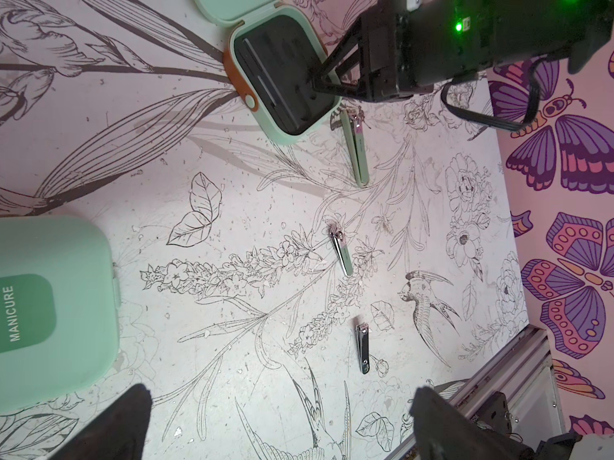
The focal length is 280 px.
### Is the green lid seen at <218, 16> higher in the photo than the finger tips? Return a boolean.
true

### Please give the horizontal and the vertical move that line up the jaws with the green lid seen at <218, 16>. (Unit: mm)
left: 56 mm / up: 145 mm

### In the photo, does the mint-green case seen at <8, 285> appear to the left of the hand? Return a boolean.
true

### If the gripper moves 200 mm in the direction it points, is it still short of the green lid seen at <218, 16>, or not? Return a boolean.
true

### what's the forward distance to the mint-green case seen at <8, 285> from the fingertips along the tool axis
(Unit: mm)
74 mm

